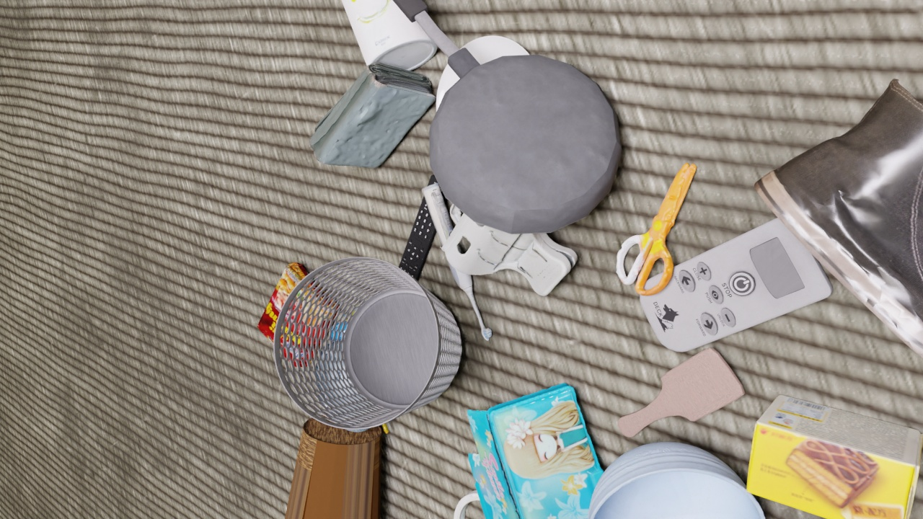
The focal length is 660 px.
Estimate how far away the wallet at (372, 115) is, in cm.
73.9
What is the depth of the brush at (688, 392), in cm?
62.2
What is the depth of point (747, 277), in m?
0.57
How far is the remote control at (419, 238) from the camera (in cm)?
77.6
